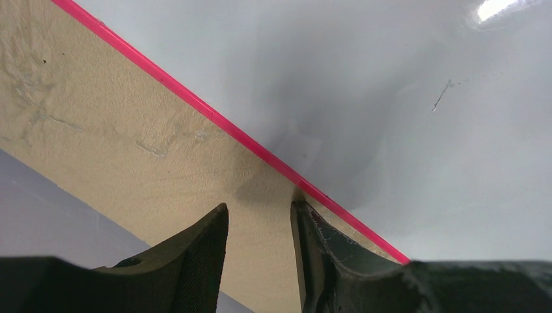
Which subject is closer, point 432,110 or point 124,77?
point 432,110

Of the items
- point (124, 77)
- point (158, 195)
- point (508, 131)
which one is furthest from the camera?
point (158, 195)

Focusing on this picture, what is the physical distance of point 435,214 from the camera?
133 millimetres

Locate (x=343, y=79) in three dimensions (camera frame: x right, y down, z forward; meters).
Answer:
(0.022, -0.027, 0.096)

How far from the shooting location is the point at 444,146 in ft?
0.347

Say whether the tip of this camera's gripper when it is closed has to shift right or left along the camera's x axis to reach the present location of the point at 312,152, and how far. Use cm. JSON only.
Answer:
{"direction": "right", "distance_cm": 2.2}

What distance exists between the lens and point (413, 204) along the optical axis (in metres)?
0.132

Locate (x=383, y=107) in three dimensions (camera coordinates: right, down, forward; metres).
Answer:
(0.037, -0.018, 0.100)

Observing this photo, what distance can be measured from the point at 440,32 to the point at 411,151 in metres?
0.046

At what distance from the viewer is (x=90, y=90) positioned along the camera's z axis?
4.95 inches

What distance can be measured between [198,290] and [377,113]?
8.4cm

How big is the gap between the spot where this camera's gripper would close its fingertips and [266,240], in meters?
0.046

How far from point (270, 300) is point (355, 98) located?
0.228m

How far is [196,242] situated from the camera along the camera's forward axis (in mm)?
89

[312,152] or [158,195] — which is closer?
[312,152]

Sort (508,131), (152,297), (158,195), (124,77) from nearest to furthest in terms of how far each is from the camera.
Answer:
(152,297)
(508,131)
(124,77)
(158,195)

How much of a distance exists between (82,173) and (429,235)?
0.208 metres

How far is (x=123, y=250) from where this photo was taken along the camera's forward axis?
0.252m

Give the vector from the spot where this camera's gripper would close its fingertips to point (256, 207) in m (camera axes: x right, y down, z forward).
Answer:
(-0.006, 0.004, 0.012)

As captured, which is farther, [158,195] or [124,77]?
[158,195]

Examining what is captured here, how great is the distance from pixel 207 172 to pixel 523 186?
0.460 feet

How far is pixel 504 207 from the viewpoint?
120 mm

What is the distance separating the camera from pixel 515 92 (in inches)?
3.39

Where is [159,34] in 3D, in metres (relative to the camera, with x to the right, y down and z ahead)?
(-0.043, -0.044, 0.099)

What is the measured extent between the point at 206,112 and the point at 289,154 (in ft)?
0.133

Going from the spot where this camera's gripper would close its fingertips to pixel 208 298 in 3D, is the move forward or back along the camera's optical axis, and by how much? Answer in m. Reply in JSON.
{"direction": "back", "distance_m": 0.051}

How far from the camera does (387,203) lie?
13.6cm
